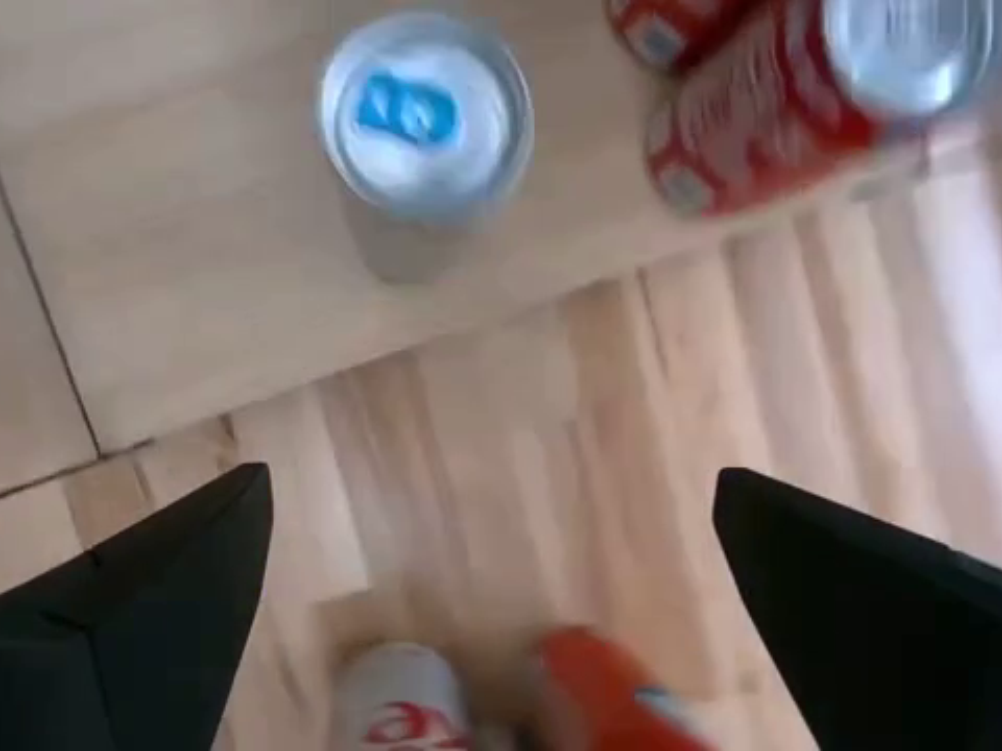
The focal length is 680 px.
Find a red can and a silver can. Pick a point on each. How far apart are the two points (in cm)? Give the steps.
Red can: pixel (836, 74), depth ≈ 18.8 cm
Silver can: pixel (422, 92), depth ≈ 16.5 cm
Gap in the image plane ≈ 11.6 cm
Depth gap = 18.8 - 16.5 = 2.3 cm
Total distance = sqrt(gap in the image plane^2 + depth gap^2) = sqrt(11.6^2 + 2.3^2) = 11.8 cm
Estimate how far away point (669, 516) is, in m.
0.359
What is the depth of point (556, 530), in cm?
35.4
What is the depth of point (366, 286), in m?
0.301
